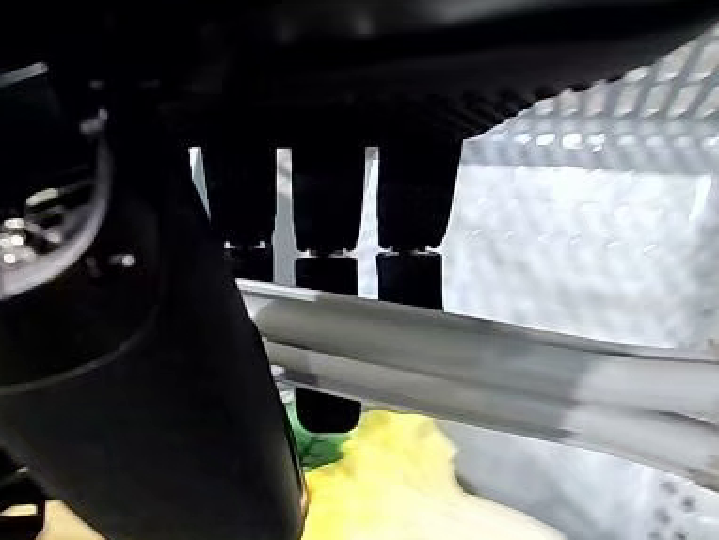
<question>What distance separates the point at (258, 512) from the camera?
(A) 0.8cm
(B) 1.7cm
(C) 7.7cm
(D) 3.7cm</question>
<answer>(C) 7.7cm</answer>
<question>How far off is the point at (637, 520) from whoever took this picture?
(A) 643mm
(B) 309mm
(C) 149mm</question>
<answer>(B) 309mm</answer>
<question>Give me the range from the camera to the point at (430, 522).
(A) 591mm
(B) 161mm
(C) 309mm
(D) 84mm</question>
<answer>(C) 309mm</answer>
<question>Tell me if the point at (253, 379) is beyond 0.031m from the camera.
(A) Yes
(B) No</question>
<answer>(A) Yes</answer>
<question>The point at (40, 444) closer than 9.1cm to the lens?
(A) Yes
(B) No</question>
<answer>(A) Yes</answer>
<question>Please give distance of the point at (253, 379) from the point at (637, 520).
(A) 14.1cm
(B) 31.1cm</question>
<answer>(B) 31.1cm</answer>
